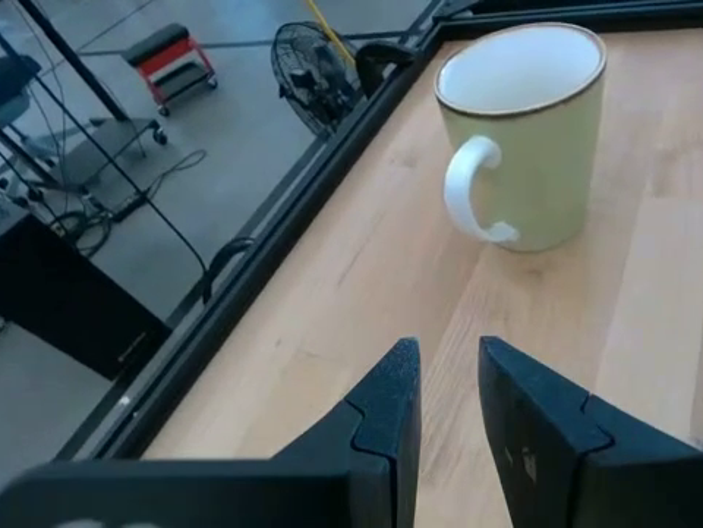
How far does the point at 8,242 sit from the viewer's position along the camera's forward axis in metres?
1.31

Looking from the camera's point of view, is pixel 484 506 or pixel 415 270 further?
pixel 415 270

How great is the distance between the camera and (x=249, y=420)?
1.025ft

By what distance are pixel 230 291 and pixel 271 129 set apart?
2.15m

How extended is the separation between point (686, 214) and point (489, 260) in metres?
0.13

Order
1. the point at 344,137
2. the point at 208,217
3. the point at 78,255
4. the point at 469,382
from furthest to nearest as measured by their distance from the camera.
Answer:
the point at 208,217
the point at 78,255
the point at 344,137
the point at 469,382

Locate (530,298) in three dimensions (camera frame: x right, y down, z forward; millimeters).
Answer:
(115, 22, 293)

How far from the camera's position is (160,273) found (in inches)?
76.29

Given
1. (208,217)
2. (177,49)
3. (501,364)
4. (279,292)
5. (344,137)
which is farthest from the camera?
(177,49)

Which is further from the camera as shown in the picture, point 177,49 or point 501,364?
point 177,49

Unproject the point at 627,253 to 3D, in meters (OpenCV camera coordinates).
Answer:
(0.178, -0.007, 0.288)

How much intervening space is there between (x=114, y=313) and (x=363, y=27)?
7.218ft

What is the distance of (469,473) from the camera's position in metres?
0.24

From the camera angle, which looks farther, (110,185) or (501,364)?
(110,185)

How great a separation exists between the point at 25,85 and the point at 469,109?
121.73 inches

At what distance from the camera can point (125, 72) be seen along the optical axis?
3555 millimetres

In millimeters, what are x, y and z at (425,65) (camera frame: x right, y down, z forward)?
(84, -223, 528)

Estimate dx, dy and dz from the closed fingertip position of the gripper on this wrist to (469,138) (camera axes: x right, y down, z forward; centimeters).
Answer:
(4.3, -8.9, 14.8)

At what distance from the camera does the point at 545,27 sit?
27.1 cm

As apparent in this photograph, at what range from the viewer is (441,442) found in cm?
25.6

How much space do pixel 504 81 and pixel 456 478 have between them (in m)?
0.22

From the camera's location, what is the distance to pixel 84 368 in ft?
5.66

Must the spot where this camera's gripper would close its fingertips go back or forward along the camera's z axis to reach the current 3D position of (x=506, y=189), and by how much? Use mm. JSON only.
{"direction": "forward", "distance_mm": 165}

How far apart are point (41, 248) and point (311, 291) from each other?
1285 mm

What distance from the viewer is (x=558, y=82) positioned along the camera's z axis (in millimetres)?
239

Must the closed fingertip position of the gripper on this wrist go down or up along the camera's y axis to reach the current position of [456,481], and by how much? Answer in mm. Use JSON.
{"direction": "down", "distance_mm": 93}

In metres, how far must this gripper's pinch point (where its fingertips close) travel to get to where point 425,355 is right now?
0.19
